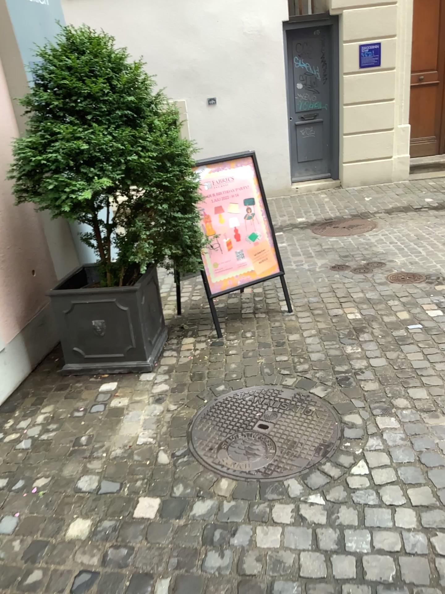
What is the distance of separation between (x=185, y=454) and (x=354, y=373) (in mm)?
1035

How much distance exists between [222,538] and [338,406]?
92 centimetres

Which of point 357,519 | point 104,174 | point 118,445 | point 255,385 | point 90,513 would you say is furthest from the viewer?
point 255,385

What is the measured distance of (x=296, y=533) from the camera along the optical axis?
175 cm

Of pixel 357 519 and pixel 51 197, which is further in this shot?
pixel 51 197

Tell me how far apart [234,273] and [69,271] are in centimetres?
117

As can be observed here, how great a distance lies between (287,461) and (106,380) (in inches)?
49.8

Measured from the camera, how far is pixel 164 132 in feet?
8.89

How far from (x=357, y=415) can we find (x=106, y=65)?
7.13 ft

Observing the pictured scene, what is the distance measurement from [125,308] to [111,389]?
0.47m

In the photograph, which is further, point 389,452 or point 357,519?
point 389,452

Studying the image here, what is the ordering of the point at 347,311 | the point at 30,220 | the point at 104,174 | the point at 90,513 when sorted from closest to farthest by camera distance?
1. the point at 90,513
2. the point at 104,174
3. the point at 30,220
4. the point at 347,311

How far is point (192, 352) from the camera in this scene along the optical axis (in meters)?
3.13

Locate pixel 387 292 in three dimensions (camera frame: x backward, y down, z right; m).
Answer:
(-3.64, 0.01, 1.22)

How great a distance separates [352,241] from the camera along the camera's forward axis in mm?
4980

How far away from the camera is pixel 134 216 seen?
2.97 metres

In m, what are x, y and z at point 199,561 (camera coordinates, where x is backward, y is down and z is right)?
(-1.69, 0.92, -0.08)

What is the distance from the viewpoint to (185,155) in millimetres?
2816

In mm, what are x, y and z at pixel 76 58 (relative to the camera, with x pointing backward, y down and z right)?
(-2584, -1214, -758)

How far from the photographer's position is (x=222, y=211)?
131 inches

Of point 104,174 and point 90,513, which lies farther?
point 104,174

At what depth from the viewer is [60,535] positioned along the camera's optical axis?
1.85 m

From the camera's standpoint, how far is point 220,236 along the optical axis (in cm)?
332
